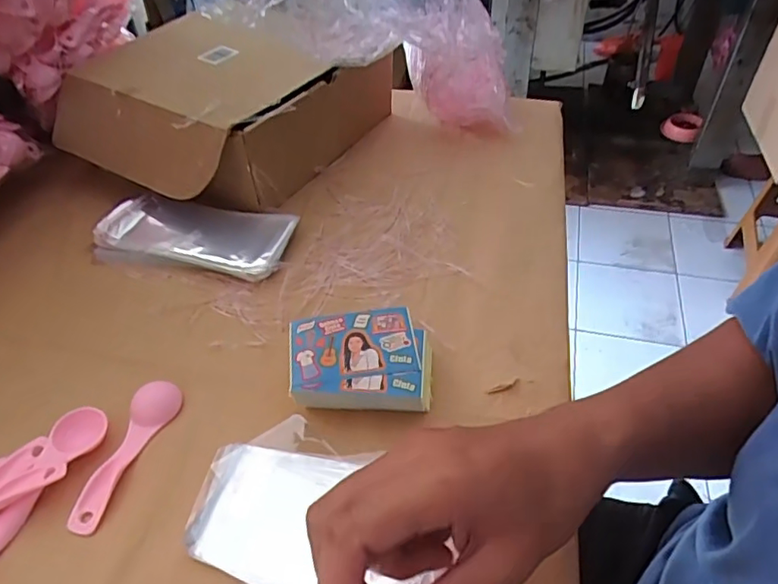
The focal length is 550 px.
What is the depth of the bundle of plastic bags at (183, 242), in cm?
52.6
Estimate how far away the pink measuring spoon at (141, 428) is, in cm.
37.7
